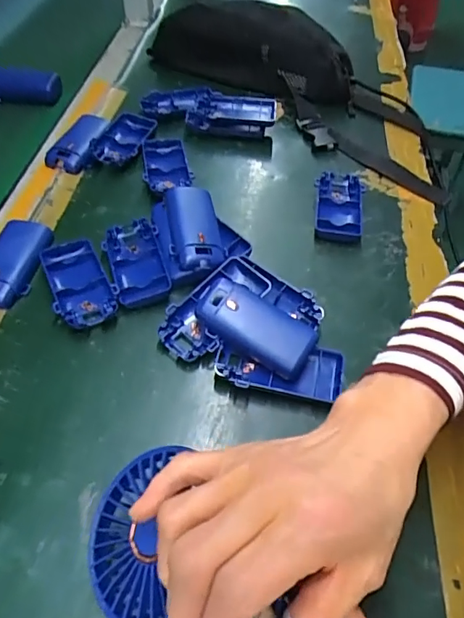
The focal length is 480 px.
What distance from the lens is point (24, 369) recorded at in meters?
0.359

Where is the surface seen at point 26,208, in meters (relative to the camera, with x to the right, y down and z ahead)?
(-0.203, -0.100, 0.474)

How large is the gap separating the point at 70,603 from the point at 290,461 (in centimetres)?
16.4

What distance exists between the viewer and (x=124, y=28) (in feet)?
2.629

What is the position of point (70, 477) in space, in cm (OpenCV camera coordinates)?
(-10.5, 10.9, 31.1)

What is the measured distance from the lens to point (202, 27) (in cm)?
66.2

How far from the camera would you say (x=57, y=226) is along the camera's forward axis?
1.533 ft

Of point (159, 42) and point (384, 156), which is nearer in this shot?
point (384, 156)

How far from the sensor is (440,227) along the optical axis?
1.618 ft

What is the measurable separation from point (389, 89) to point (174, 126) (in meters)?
0.311

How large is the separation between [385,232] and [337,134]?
0.175 meters

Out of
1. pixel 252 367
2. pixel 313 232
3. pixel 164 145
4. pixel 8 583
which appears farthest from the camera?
pixel 164 145

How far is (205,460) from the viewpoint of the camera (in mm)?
227

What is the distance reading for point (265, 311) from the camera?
37.0 centimetres

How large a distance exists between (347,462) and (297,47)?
1.835 feet

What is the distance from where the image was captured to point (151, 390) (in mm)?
357

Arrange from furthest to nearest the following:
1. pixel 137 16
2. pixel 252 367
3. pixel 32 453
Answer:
pixel 137 16 > pixel 252 367 > pixel 32 453

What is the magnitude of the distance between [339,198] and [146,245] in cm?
21.1

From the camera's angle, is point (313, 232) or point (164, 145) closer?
point (313, 232)

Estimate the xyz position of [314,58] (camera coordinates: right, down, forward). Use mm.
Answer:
(105, -317, 609)

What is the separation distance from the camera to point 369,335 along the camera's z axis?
391 mm

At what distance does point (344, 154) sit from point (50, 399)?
0.421 metres

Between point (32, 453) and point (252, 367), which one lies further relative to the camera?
point (252, 367)
